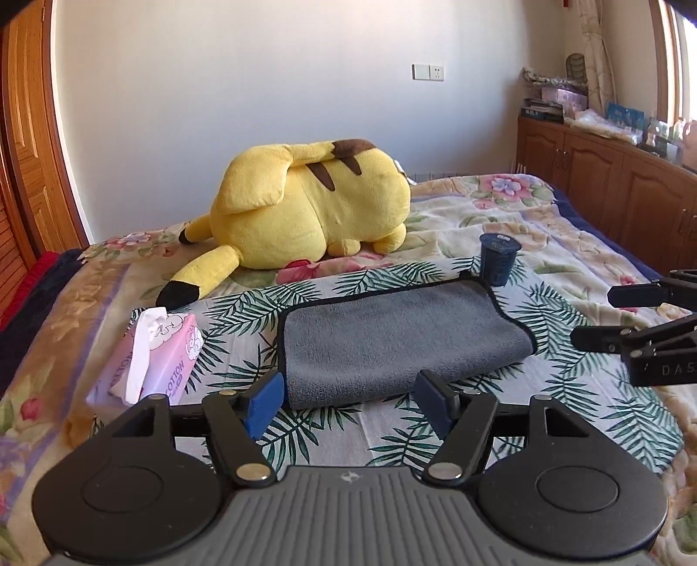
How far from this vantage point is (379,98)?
134.6 cm

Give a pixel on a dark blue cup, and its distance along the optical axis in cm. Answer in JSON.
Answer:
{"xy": [498, 259], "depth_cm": 44.7}

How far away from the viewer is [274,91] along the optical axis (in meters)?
1.234

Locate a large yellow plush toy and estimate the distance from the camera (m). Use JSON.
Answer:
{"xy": [305, 213], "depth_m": 0.551}

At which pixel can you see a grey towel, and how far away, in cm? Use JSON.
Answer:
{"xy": [400, 339], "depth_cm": 38.0}

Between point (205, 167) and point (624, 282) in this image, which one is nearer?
point (624, 282)

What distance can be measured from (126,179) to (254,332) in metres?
1.497

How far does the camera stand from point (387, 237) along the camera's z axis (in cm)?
62.6

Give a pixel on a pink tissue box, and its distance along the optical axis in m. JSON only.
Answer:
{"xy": [151, 352], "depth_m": 0.300}

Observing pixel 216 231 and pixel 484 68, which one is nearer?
pixel 216 231

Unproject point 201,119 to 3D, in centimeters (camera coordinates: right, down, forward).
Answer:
(-70.3, -85.5, 122.8)

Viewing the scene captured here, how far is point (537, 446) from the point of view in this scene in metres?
0.063

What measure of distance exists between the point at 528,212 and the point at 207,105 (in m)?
1.399

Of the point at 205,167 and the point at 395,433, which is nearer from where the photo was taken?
the point at 395,433

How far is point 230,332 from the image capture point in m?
0.407

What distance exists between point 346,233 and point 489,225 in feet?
1.138

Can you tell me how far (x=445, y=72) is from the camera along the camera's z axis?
130.1cm

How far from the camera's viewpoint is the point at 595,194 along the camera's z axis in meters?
1.115

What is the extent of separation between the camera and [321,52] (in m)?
1.164

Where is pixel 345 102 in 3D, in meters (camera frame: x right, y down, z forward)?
(-0.032, -0.947, 1.333)

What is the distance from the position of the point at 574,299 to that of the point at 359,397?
0.421m
